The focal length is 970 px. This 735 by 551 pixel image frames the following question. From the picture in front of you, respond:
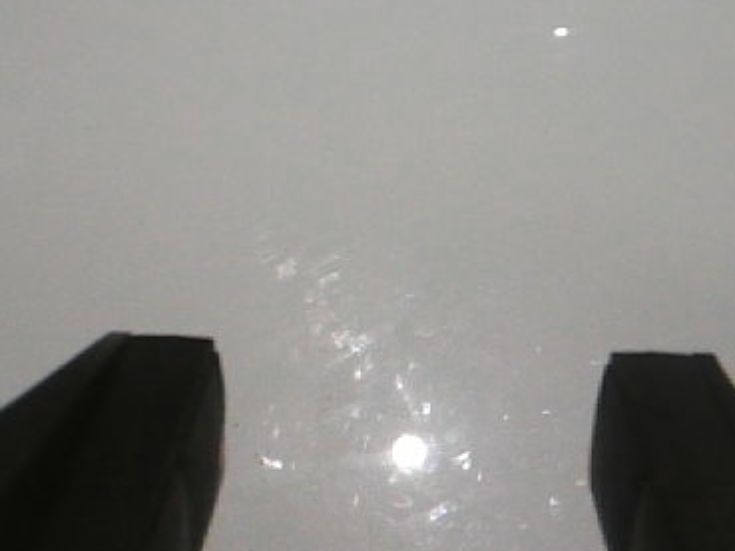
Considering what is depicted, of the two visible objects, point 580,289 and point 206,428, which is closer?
point 206,428

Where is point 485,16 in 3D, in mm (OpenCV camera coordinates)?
(68, -151, 557)

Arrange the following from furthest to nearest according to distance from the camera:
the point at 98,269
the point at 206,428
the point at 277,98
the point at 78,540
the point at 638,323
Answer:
the point at 277,98 → the point at 98,269 → the point at 638,323 → the point at 206,428 → the point at 78,540

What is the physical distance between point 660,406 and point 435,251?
0.349 m

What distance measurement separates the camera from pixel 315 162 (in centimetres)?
49.5

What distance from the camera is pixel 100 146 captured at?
0.526 metres

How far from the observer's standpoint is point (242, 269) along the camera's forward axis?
45.6cm

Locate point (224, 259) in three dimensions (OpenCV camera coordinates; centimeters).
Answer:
(-6.7, -0.8, 46.1)

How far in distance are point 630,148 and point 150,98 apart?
26.4 cm

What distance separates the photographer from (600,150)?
47.4 centimetres

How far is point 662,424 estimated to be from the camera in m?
0.096

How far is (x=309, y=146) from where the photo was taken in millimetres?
504

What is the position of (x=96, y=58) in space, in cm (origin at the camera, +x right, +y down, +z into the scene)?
(-16.0, -12.9, 57.9)

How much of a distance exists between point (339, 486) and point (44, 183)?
0.242m

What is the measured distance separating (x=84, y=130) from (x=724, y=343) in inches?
13.66

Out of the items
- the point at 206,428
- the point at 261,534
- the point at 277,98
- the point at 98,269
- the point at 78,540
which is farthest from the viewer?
the point at 277,98

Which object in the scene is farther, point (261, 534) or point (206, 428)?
point (261, 534)

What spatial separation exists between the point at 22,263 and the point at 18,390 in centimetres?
7.5

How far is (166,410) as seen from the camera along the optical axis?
9.9cm

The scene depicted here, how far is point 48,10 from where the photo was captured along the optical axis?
0.619 metres

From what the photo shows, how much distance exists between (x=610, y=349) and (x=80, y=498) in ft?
1.098

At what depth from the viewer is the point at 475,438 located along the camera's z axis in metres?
0.382

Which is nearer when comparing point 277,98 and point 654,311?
point 654,311
